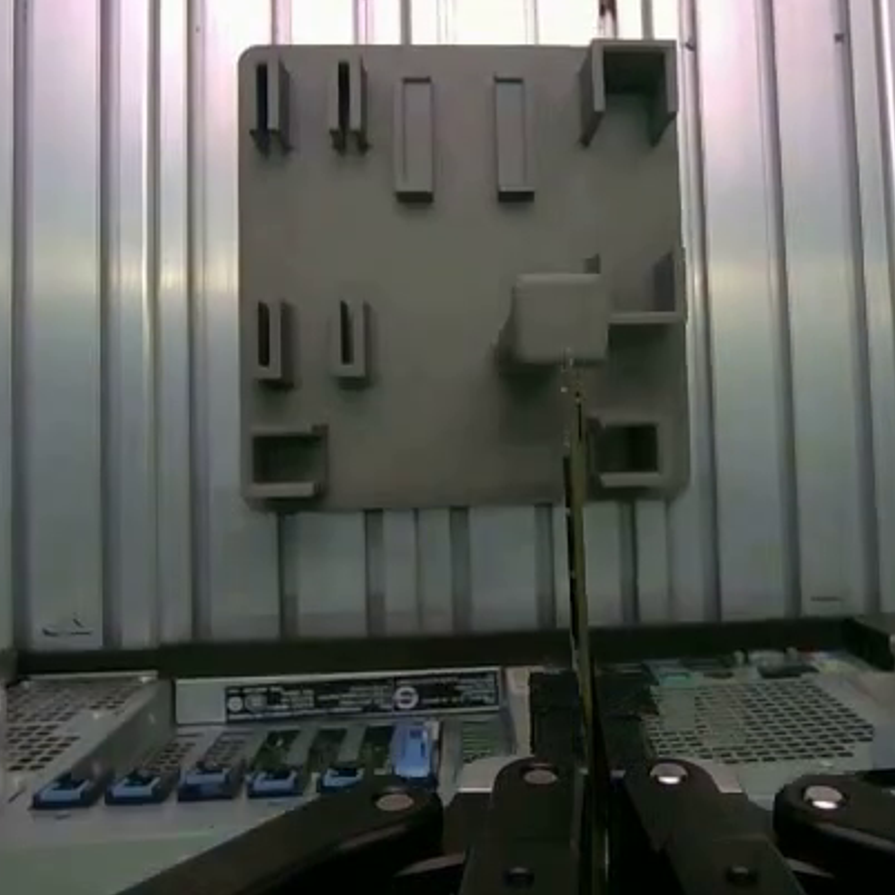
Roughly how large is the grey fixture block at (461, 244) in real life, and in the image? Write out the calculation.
True size ~ 21.6 cm
Edges: (459, 47), (465, 503)
Apparent size = sqrt((465 - 459)**2 + (503 - 47)**2) = 456 px
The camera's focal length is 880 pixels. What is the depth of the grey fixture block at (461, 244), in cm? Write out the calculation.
Distance from the camera = focal length * true size / apparent size = 880 * 21.6 / 456 = 41.7 cm
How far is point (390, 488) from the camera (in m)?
0.406
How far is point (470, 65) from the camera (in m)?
0.418
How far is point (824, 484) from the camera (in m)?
0.426
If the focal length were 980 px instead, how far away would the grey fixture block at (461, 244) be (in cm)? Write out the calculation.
Distance from the camera = focal length * true size / apparent size = 980 * 21.6 / 456 = 46.4 cm
